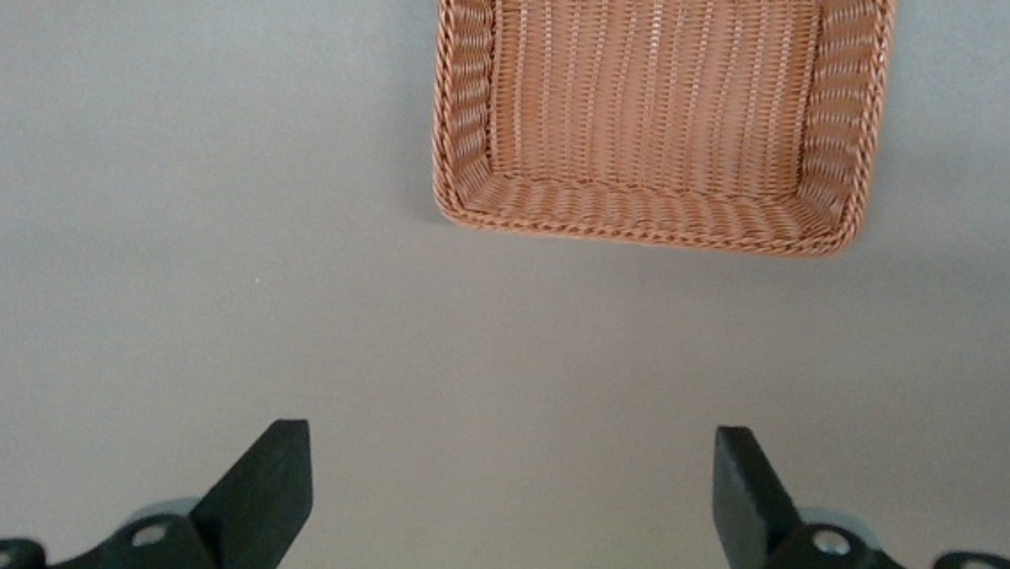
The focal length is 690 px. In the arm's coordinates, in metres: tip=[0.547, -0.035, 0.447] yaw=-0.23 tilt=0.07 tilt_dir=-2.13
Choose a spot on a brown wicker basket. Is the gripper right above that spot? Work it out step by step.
Brown wicker basket: pixel (667, 224)
Spot straight below the gripper: (555, 202)
Gap right in the picture ≈ 0.093 m
Gap up in the picture ≈ -0.018 m
Picture right, in the arm's axes = (cos(yaw), sin(yaw)) = (cos(-0.23), sin(-0.23)) = (0.974, -0.228)
Picture up, in the arm's axes = (-sin(yaw), cos(yaw)) = (0.228, 0.974)
Move = gap right × picture right + gap up × picture up = 0.093 × (0.974, -0.228) + (-0.018) × (0.228, 0.974) = (0.086, -0.039) m
New position = tip + move = (0.547, -0.035) + (0.086, -0.039) = (0.633, -0.074) m
Distance to move = √(0.086² + (-0.039)²) = 0.094 m
Lined up (within 0.02 m)? 0.094 ≥ 0.02, so no
